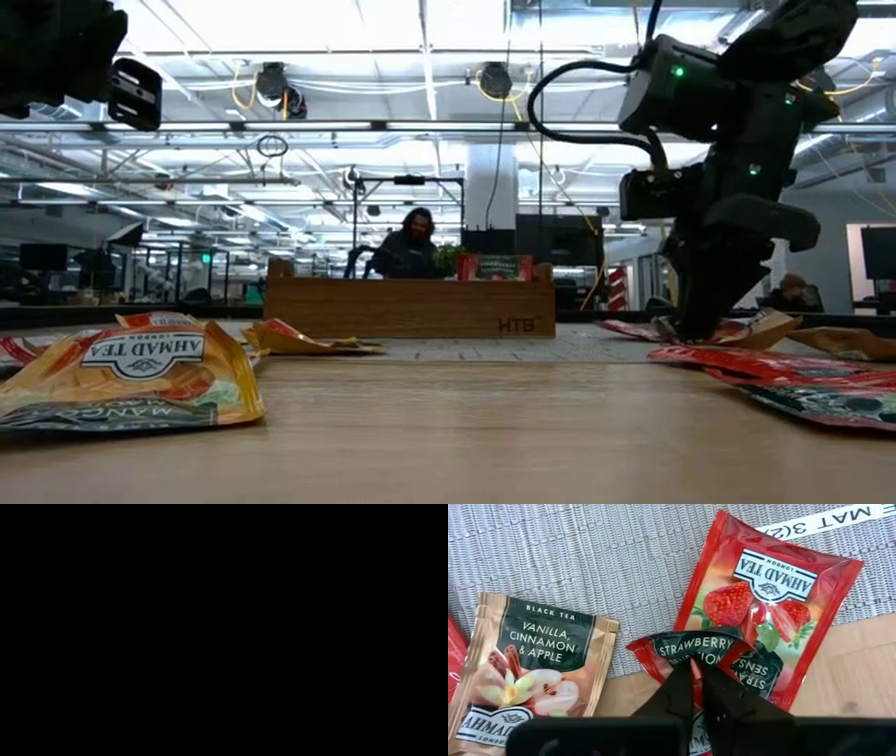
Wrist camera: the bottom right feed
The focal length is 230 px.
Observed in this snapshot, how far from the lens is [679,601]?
104 millimetres

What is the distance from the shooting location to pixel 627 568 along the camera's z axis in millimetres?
102

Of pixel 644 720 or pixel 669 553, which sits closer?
pixel 644 720

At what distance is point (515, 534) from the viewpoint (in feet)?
0.327

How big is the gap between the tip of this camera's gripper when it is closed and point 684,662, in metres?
0.013

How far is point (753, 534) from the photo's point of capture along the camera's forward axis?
100mm

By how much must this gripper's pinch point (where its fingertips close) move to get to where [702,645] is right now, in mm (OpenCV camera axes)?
(1, -13, -16)

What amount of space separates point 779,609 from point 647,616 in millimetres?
59

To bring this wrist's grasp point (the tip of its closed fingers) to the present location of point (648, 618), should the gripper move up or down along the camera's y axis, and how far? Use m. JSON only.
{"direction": "up", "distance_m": 0.024}

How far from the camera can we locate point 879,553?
0.102 meters

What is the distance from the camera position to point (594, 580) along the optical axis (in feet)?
0.336

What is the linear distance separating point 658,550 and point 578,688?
72mm

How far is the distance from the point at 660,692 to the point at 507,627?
7.8 cm

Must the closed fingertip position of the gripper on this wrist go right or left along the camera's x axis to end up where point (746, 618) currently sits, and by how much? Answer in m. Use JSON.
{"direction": "right", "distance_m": 0.021}

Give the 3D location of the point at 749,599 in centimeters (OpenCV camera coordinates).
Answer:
(3.3, -1.4, 10.0)

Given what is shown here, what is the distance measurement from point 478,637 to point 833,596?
15.7 cm

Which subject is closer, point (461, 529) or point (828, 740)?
point (828, 740)

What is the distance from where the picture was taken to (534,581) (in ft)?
0.336

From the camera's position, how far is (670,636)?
0.093 m

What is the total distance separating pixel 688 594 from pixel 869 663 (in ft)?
0.290

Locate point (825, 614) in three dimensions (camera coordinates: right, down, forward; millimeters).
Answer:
(67, -7, 100)

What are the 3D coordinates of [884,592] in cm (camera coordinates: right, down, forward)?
(9.7, -1.8, 10.3)

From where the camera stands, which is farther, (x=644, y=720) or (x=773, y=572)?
(x=773, y=572)

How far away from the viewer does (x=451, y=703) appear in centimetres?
9.7
